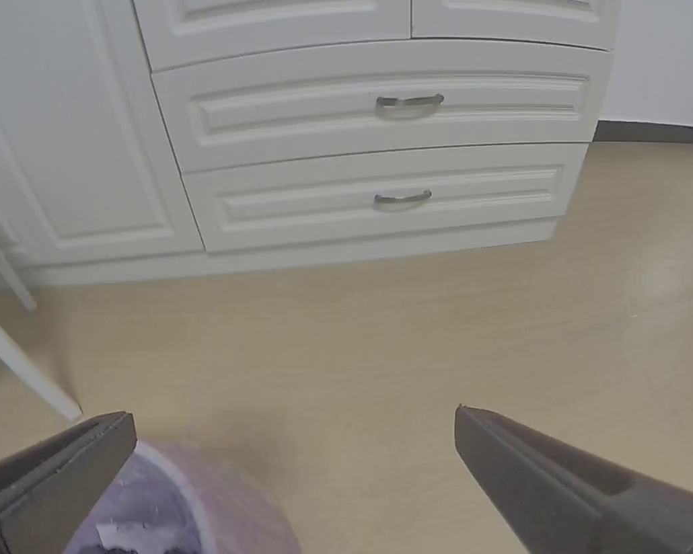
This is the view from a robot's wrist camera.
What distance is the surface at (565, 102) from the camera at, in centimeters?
I'd estimate 54.8 cm.
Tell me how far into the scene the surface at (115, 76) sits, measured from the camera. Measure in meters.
The camera is 0.409 m from the surface at (115, 76).
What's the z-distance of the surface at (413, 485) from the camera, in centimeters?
I'd say 45.5 cm.
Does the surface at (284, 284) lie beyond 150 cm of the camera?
nope
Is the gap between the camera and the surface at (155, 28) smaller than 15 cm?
nope
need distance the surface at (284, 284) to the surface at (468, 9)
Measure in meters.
About 0.602 m apart.
